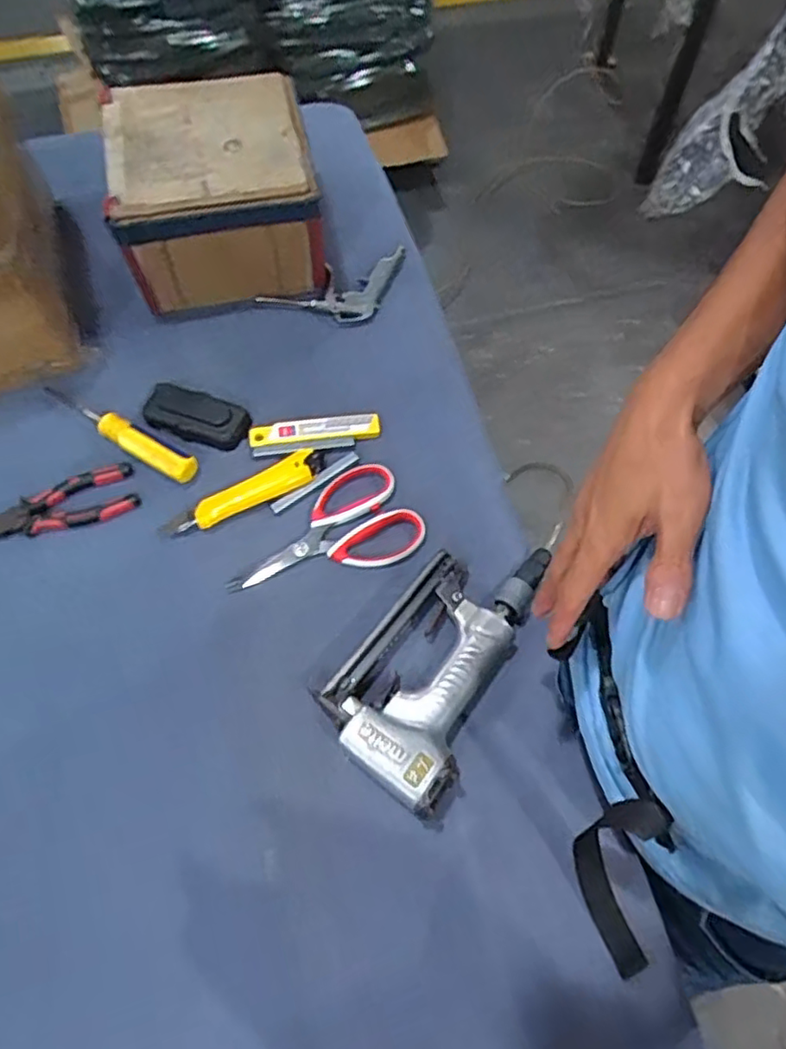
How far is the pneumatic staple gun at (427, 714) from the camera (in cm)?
54.8
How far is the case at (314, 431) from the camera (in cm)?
66.1
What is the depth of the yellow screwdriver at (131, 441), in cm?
64.4
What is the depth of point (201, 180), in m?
0.65
